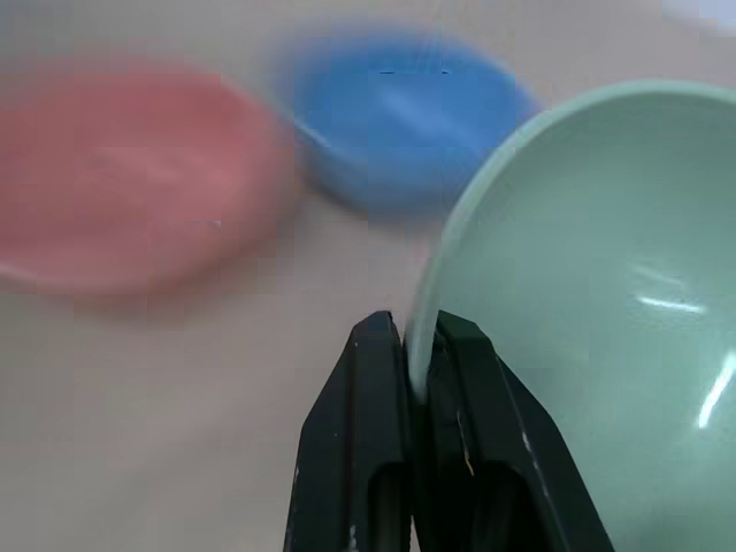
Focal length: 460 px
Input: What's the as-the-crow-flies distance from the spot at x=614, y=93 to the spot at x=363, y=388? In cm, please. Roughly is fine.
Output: 7 cm
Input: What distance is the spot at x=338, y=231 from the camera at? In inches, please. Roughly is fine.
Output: 9 in
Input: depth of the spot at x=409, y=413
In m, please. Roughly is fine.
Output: 0.07 m
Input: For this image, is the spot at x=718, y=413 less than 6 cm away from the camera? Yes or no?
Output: No
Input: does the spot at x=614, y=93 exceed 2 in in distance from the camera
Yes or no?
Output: Yes
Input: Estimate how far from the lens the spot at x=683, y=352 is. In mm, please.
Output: 127 mm
